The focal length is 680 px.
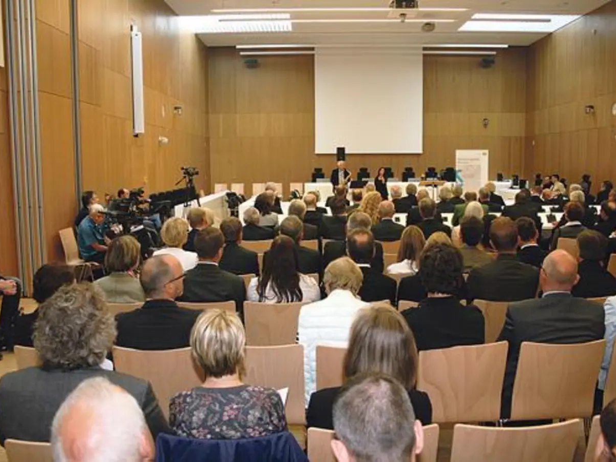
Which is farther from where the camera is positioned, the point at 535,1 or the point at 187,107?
the point at 187,107

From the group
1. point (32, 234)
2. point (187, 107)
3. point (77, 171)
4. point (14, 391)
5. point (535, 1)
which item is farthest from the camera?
point (187, 107)

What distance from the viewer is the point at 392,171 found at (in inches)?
773

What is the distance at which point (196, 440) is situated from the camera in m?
2.10

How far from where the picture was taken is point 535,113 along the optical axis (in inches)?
769

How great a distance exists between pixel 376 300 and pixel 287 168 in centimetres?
1588

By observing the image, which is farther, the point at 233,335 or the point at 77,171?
the point at 77,171

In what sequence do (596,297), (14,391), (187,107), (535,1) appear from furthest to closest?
(187,107), (535,1), (596,297), (14,391)

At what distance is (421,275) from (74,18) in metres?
7.92

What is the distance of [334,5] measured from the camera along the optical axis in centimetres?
1424

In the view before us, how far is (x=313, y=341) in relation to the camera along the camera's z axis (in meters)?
3.48

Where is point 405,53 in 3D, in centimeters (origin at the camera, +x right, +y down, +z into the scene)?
(273, -497, 1910)

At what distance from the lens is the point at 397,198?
33.1 ft

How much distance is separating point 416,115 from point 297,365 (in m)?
16.9

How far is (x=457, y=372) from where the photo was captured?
3.11 m

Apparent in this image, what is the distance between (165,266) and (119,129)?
8850mm

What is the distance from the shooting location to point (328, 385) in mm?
3199

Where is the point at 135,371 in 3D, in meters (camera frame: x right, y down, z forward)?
(-0.79, 0.65, 3.13)

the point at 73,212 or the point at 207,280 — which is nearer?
the point at 207,280

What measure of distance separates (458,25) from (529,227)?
1246 centimetres

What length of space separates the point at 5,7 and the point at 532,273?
6.44m

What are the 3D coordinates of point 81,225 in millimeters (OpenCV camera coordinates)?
(-2654, -69, 8000)

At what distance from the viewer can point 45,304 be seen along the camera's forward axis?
8.50ft
